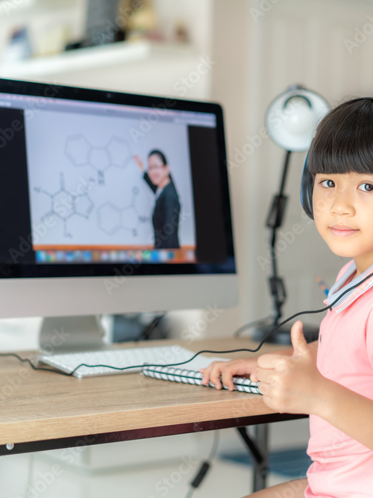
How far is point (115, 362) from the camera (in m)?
1.266
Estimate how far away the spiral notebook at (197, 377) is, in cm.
113.4
